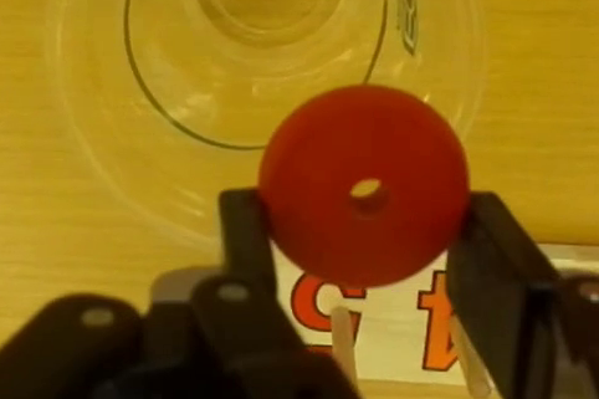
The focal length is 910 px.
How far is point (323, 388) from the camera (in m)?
0.098
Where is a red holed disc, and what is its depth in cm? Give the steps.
Location: (367, 139)
Edge pixels: (337, 89), (394, 282)
Apparent size = √((394 - 337)² + (282 - 89)²) = 201 px
Real size ≈ 3.6 cm
Distance from the camera = focal length × real size / apparent size = 910 × 3.6 / 201 = 16.3 cm
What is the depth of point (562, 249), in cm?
31.8
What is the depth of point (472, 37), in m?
0.300
